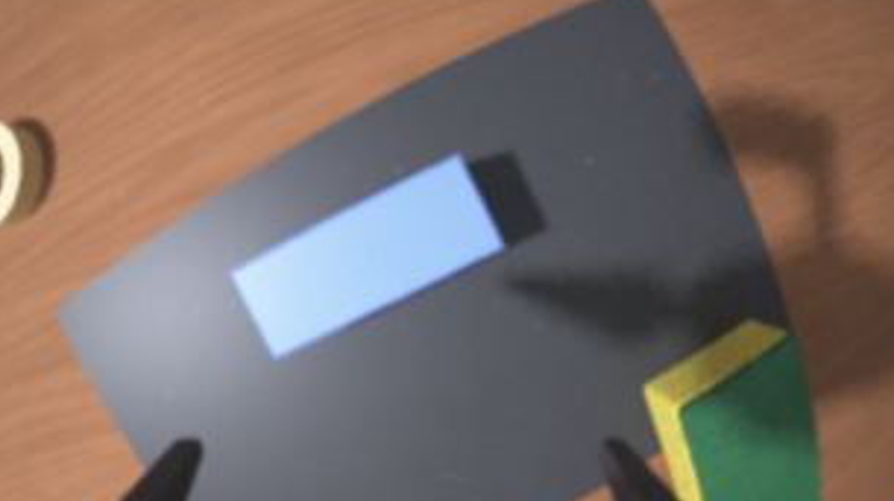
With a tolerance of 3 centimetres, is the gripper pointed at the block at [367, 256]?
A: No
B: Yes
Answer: B: Yes
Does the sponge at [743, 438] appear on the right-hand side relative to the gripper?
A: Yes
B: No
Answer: A: Yes
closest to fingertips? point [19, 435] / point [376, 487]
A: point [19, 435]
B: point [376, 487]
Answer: B: point [376, 487]
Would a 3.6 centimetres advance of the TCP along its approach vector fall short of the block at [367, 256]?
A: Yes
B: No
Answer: A: Yes
